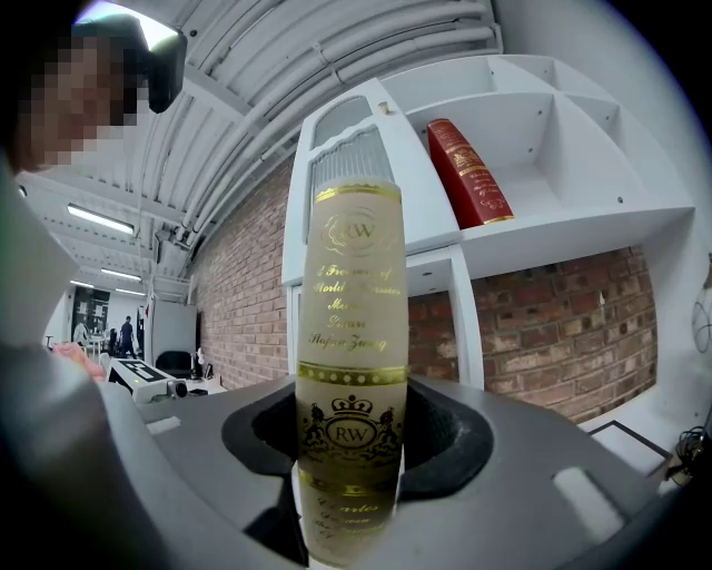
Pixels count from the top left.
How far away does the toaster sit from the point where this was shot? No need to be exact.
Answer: I can't see the toaster here.
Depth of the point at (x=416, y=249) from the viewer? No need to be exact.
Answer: 20 cm
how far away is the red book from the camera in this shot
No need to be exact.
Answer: 20 cm
